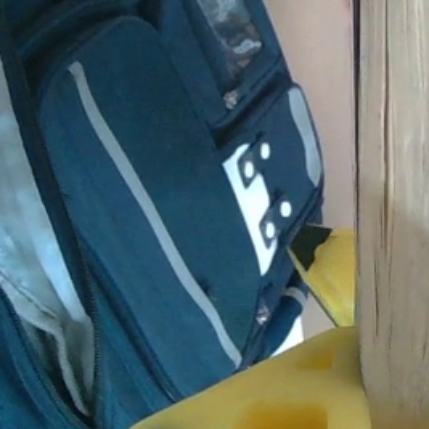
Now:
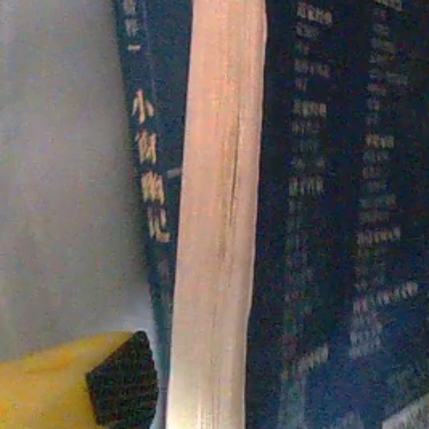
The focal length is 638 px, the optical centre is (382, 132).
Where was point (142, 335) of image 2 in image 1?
on the gripper
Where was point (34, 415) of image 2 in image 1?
on the gripper
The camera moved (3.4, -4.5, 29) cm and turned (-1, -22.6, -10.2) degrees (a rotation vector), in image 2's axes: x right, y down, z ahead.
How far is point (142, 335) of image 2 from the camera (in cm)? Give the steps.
In image 1: it moves with the camera, so can't triangulate
Depth by eye ≈ 9.1 cm
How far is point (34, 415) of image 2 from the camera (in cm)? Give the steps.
In image 1: it moves with the camera, so can't triangulate
Depth by eye ≈ 6.7 cm
